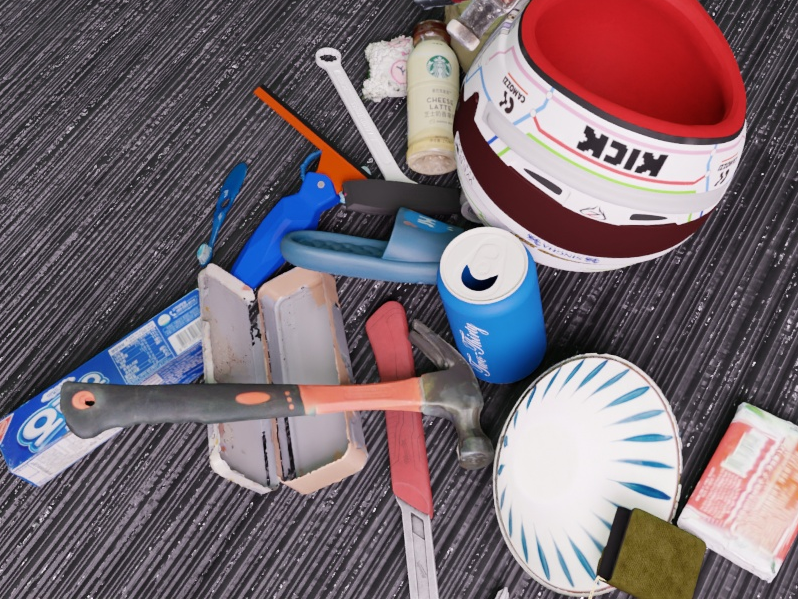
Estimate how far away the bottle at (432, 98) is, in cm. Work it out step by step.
Edge pixels: (432, 19), (432, 175)
Actual size ~ 16.2 cm
Size in pixels = 175 - 19 = 156 px
Focal length ~ 920 px
Distance = focal length * actual size / size in pixels = 920 * 16.2 / 156 = 95.5 cm
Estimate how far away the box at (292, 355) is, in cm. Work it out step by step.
Edge pixels: (299, 268), (299, 493)
Actual size ~ 19.6 cm
Size in pixels = 493 - 268 = 225 px
Distance = focal length * actual size / size in pixels = 920 * 19.6 / 225 = 80.1 cm
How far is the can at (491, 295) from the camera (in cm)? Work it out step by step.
Edge pixels: (470, 229), (519, 380)
Actual size ~ 13.3 cm
Size in pixels = sqrt((519 - 470)**2 + (380 - 229)**2) = 159 px
Distance = focal length * actual size / size in pixels = 920 * 13.3 / 159 = 77.0 cm
